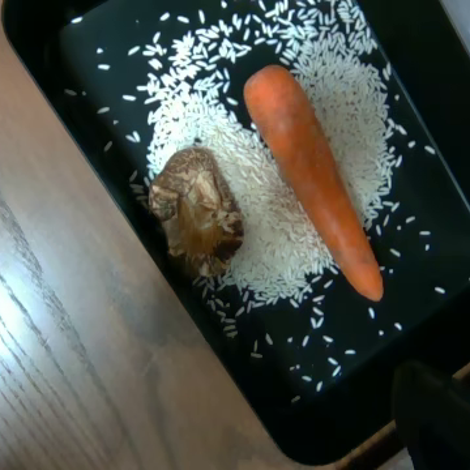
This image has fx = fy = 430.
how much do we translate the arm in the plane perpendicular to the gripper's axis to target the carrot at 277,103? 1.7 inches to the right and 1.5 inches up
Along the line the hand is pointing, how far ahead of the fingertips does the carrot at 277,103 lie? 5.7 inches
